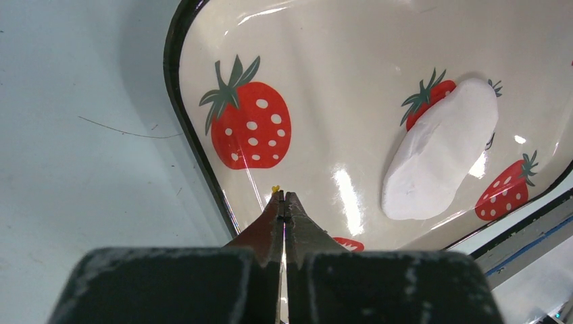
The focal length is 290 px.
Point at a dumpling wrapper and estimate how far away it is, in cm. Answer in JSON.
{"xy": [440, 152], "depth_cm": 21.8}
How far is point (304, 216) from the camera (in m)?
0.109
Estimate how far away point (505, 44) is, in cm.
19.8
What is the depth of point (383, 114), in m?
0.186
